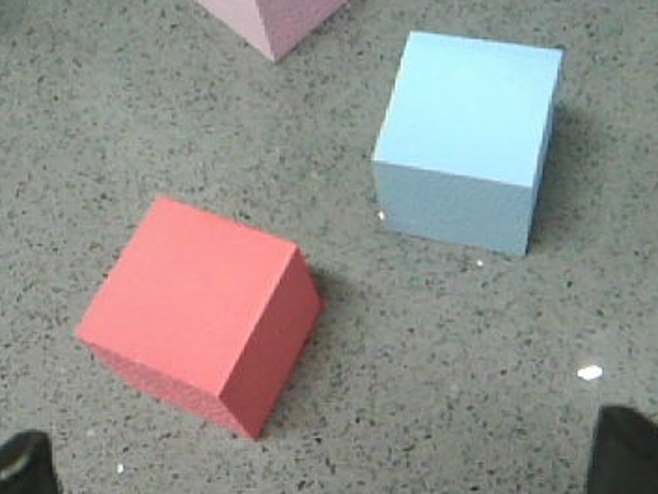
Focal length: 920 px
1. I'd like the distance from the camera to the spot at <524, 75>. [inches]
Roughly 13.6 in from the viewpoint.
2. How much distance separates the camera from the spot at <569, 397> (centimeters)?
That's 35.0 cm.
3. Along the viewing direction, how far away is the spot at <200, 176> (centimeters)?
Depth: 41.7 cm.
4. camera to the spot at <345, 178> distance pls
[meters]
Roughly 0.406 m from the viewpoint.
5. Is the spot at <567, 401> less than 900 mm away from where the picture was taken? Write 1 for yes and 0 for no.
1
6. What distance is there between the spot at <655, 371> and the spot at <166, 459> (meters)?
Approximately 0.191 m.
